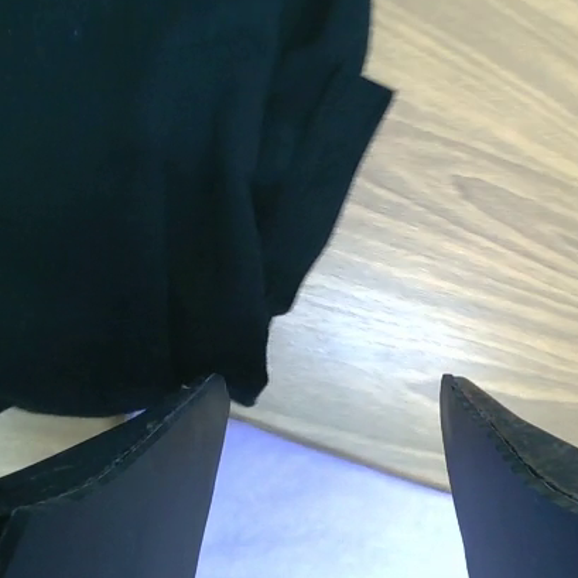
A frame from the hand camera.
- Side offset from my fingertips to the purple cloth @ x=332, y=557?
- 0.4 cm to the left
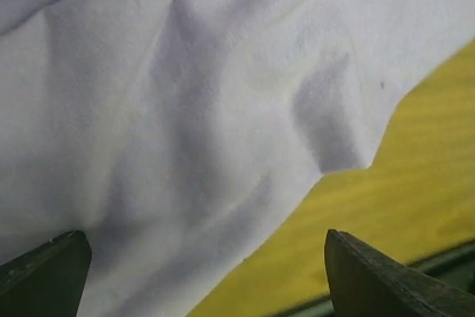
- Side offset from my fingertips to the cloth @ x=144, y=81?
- 1.9 cm to the left
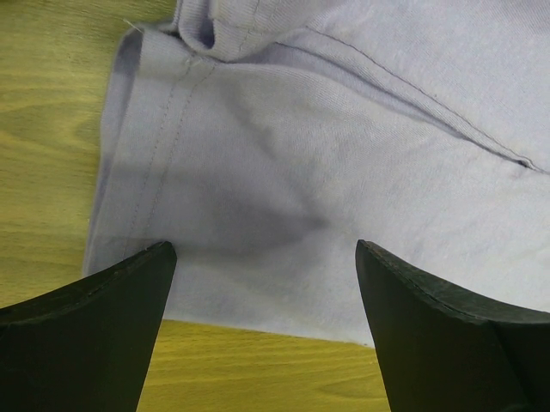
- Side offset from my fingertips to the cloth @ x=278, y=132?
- 0.6 cm to the right
